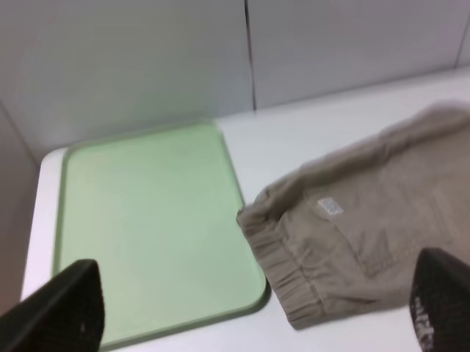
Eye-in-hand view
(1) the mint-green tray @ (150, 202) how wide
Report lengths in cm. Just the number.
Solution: 24.9
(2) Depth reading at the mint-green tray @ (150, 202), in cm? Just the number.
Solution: 64.2
